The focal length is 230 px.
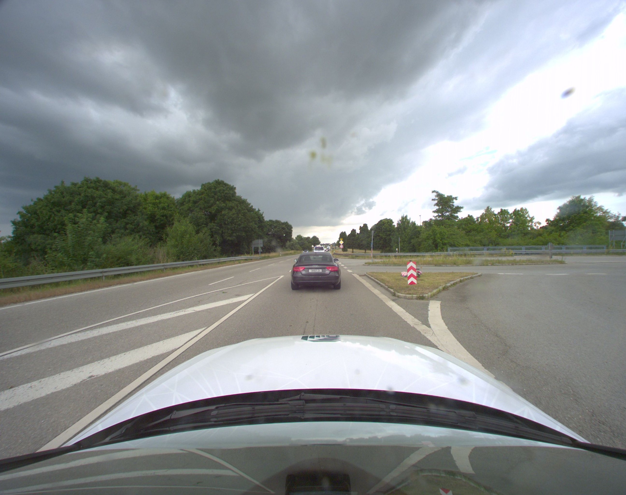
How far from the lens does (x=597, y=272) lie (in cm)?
1460

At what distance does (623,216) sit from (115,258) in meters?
61.3

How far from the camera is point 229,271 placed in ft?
55.1

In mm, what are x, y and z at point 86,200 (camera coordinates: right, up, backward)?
(-23506, 4596, -23806)

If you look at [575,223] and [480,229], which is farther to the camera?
[480,229]

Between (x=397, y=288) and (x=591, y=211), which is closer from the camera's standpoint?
(x=397, y=288)

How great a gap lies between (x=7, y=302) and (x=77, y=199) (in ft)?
74.6

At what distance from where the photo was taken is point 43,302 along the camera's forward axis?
23.3 ft

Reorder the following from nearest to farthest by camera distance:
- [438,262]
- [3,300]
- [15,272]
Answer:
1. [3,300]
2. [15,272]
3. [438,262]

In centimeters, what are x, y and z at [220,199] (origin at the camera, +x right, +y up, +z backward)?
(-1381, 660, -3339)

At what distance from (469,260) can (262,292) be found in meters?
19.2

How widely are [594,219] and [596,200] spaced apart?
24.0ft

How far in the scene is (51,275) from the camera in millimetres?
9958

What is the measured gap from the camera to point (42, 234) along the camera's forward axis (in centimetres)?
2261

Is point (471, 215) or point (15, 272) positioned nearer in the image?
point (15, 272)

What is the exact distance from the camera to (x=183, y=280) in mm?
11936

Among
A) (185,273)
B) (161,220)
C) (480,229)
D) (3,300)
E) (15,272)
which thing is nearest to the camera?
(3,300)

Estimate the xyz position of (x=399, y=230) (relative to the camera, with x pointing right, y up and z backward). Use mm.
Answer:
(18418, 3523, -52824)

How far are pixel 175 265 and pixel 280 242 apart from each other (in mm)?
51272

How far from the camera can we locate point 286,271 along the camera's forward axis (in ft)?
52.1

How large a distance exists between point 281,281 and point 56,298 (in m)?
7.55

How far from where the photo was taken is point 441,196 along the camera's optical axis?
36.1 metres

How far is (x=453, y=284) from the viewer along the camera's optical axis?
354 inches
